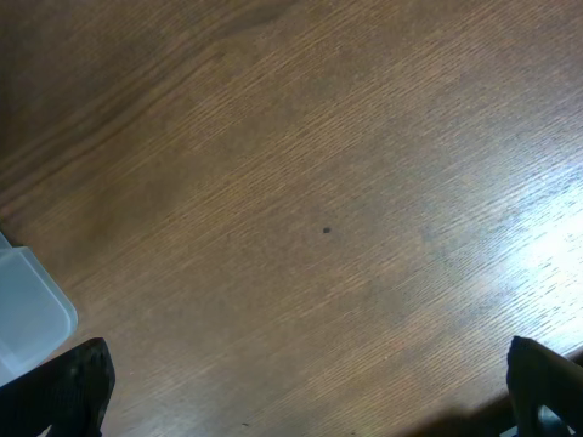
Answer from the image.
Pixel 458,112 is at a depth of 259 millimeters.
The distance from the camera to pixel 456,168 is 264 millimeters.
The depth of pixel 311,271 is 282 millimeters.
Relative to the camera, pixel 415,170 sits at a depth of 266 millimeters.
